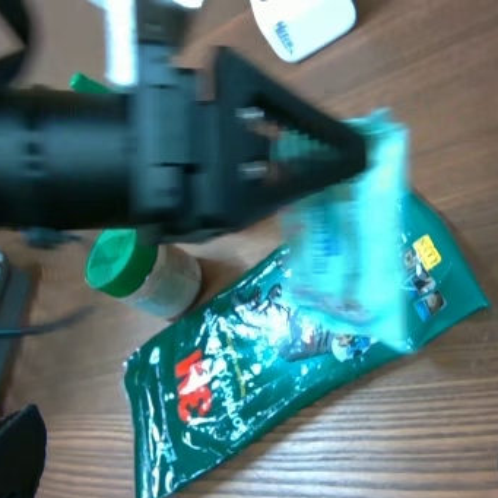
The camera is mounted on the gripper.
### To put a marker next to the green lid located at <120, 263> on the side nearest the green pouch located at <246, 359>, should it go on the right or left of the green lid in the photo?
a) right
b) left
a)

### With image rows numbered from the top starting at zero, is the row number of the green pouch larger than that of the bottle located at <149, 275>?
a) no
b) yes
b)

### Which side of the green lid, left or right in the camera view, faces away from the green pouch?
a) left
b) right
a)

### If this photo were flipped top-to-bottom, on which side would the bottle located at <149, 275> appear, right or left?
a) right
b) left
b)

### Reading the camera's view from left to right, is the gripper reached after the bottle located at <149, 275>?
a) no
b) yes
b)

